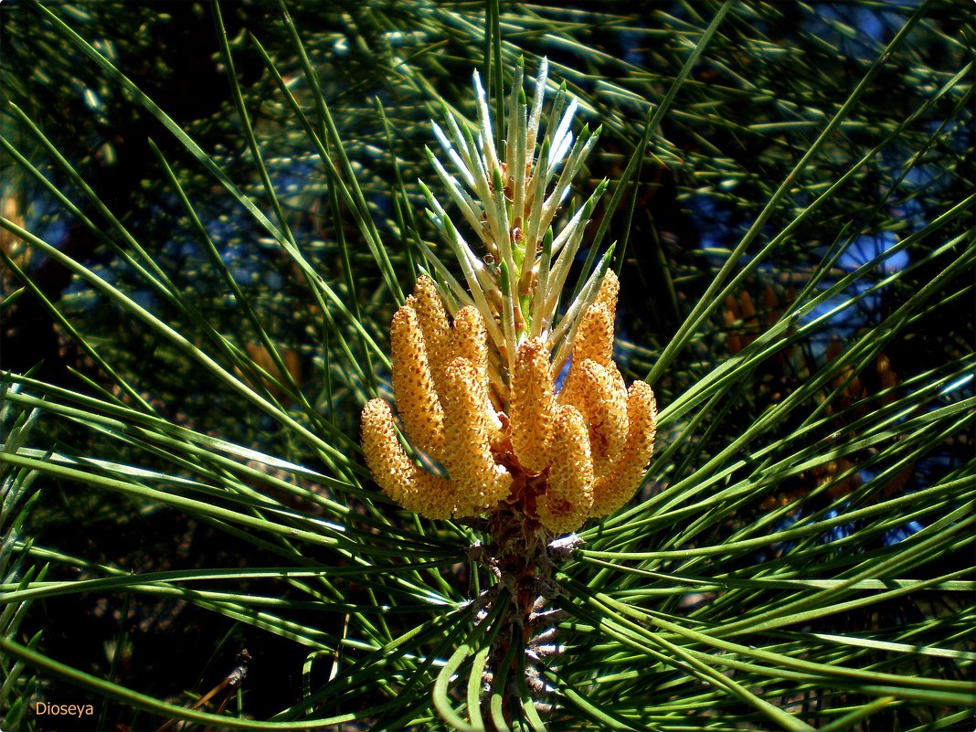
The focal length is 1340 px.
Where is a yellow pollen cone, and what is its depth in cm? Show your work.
Position in the image: (471, 441)
Endpoints: (457, 359), (480, 512)
Span in the image = sqrt((480 - 457)^2 + (512 - 359)^2) = 155 px
Physical span ≈ 2.8 cm
Depth = focal length * physical span / span in the image = 1340 * 2.8 / 155 = 24.2 cm
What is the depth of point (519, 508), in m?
0.27
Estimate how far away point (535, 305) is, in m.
0.27
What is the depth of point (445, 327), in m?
0.26
